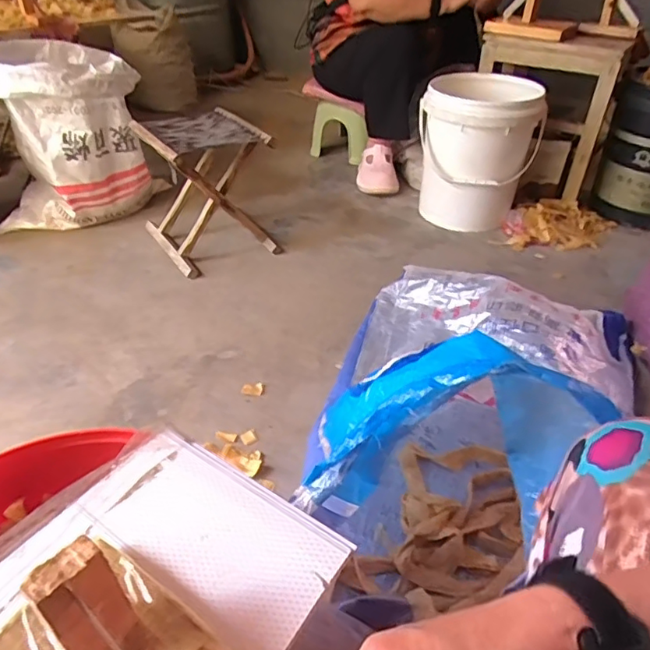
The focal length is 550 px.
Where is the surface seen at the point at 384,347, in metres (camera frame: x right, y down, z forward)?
(0.116, 0.045, 1.079)

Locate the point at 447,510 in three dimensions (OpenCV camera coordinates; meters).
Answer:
(0.171, 0.260, 0.781)

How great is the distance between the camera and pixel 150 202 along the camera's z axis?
158.5 centimetres

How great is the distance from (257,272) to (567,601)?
1.11m

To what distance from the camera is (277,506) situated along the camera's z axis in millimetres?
406

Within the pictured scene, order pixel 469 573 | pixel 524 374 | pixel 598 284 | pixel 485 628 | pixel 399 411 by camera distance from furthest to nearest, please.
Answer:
pixel 598 284, pixel 469 573, pixel 399 411, pixel 524 374, pixel 485 628

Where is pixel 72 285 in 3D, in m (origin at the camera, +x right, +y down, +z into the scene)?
(-0.589, -0.092, 1.243)

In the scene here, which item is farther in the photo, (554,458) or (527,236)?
(527,236)

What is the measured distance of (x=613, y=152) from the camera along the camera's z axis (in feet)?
4.83

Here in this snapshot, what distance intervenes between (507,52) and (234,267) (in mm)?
888

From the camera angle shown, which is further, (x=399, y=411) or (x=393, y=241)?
(x=393, y=241)

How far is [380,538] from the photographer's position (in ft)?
2.55

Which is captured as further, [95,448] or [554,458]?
[554,458]

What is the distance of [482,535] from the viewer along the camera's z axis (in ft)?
2.52

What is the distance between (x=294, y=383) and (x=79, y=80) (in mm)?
903

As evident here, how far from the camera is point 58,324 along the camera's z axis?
1.13 m

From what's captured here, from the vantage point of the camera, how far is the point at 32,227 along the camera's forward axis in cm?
145.2

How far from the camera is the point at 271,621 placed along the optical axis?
1.127 feet

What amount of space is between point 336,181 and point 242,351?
0.89 meters

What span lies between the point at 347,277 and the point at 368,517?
63.6 centimetres

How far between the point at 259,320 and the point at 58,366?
0.41 m

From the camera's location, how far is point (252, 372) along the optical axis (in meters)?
1.04

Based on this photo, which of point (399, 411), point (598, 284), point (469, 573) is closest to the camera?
point (399, 411)
